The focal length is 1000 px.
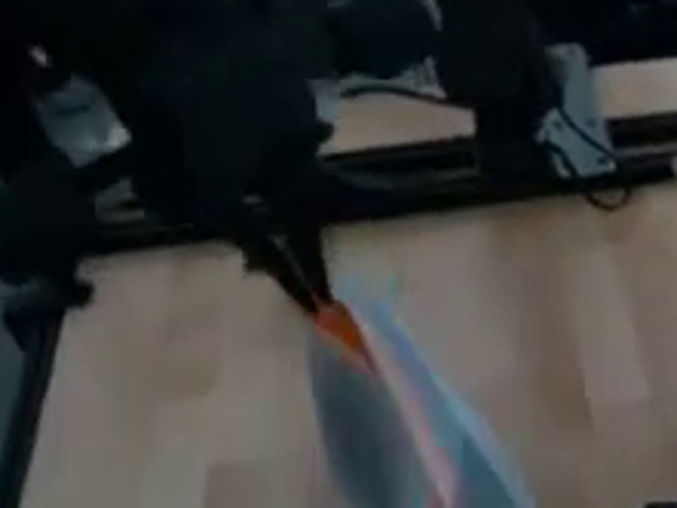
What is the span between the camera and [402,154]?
878mm

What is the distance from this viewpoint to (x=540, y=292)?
735 mm

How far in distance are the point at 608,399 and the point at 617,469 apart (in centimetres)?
5.8

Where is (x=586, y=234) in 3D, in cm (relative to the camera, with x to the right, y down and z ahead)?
(19.5, -1.7, 77.2)

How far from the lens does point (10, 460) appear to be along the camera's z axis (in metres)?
0.718

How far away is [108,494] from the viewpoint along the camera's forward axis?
2.230 ft

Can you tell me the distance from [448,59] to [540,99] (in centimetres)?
8.5

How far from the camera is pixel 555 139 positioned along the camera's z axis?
830mm

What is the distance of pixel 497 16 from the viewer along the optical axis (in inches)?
28.10

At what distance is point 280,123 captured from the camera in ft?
1.308

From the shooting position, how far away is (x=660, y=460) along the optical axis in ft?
1.989

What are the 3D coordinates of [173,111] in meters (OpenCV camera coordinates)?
(-0.054, -0.048, 0.379)

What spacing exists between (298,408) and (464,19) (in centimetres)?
29.5

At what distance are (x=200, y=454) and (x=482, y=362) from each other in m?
0.197

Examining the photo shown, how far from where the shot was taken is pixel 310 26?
0.385m

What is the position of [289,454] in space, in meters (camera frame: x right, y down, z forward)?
(-0.030, 0.132, 0.672)

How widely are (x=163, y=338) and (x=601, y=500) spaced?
0.347 m

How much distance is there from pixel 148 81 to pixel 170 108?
1.1 cm
